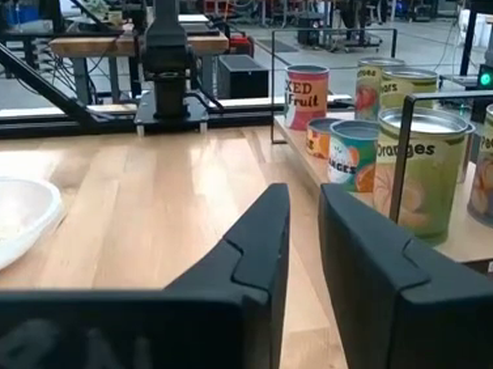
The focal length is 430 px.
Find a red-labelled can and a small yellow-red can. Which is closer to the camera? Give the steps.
Red-labelled can: pixel (307, 77), depth: about 58.7 cm
Small yellow-red can: pixel (318, 135), depth: about 51.1 cm
Depths: 51.1 < 58.7
Answer: small yellow-red can
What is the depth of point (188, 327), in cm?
3.4
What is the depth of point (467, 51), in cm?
362.2
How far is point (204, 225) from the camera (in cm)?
45.8
